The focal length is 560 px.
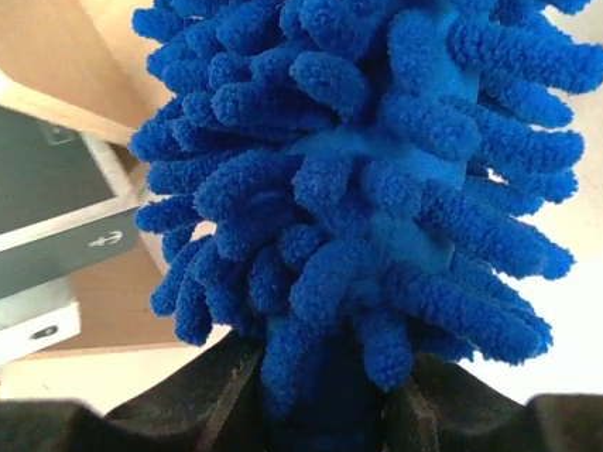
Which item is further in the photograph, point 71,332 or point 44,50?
point 71,332

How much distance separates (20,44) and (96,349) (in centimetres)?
27.2

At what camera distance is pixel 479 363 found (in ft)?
1.432

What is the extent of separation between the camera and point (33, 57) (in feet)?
0.776

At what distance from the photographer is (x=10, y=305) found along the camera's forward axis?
0.830 ft

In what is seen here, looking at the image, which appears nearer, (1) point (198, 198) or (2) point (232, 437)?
(2) point (232, 437)

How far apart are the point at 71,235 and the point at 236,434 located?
0.194 meters

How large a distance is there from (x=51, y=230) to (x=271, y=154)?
17.0 centimetres

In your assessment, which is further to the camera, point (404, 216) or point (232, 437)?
point (404, 216)

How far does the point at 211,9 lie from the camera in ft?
0.375

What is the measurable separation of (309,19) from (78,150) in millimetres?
199

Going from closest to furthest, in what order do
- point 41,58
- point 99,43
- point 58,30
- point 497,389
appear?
point 41,58 < point 58,30 < point 99,43 < point 497,389

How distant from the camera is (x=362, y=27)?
0.304 feet

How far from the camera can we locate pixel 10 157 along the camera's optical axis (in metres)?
0.248

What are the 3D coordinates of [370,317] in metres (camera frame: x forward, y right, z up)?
(0.098, 0.012, -0.016)

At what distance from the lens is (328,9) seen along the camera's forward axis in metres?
0.088

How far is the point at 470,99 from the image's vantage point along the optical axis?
10.1cm

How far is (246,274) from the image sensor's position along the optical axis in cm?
10.7

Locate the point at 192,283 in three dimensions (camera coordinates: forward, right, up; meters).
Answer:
(0.114, -0.022, -0.012)

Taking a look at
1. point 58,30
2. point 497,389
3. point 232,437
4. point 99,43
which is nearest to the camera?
point 232,437

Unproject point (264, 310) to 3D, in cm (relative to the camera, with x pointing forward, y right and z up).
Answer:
(10.3, -0.7, -1.6)

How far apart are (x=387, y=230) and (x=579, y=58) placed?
4.2 centimetres

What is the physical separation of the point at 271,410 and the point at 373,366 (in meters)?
0.021
